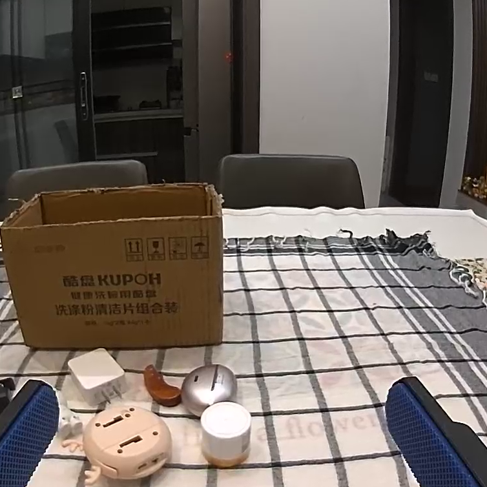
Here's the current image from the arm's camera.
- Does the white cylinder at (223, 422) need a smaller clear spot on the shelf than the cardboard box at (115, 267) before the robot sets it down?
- yes
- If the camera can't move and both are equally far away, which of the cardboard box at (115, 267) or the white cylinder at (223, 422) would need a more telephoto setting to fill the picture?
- the white cylinder
